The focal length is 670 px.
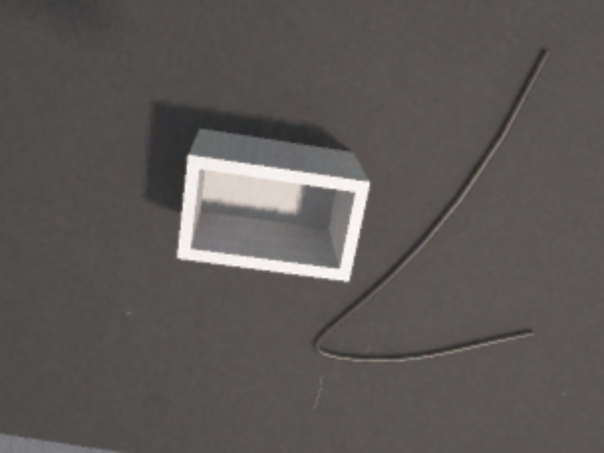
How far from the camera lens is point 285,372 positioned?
20.78 inches

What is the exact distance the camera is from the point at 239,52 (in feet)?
1.47

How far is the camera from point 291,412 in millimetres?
540

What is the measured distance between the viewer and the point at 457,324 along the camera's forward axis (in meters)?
0.52

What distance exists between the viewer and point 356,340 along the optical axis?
52.2 centimetres

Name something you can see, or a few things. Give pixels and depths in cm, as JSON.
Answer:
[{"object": "bin", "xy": [269, 207], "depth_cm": 47.9}]

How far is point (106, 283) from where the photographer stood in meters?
0.49

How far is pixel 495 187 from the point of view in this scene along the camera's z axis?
48.7 centimetres
